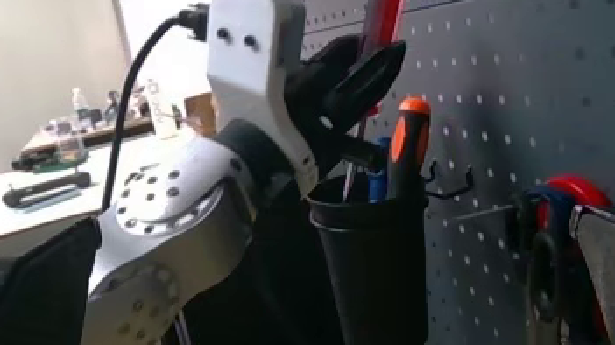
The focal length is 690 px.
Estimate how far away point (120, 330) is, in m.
0.294
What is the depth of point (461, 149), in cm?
45.2
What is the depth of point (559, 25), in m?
0.330
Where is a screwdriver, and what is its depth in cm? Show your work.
Position in the image: (414, 123)
Edge pixels: (401, 197), (417, 96)
Size in pixels = sqrt((417 - 401)^2 + (197 - 96)^2) = 102 px
Physical size: about 6.7 cm
Distance = focal length * physical size / size in pixels = 690 * 6.7 / 102 = 45.3 cm
